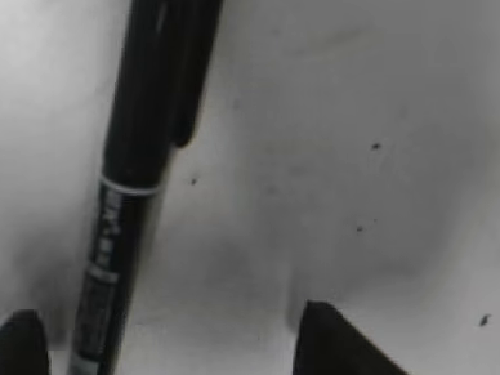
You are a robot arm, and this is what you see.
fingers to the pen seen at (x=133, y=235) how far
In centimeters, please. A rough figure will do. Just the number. 3
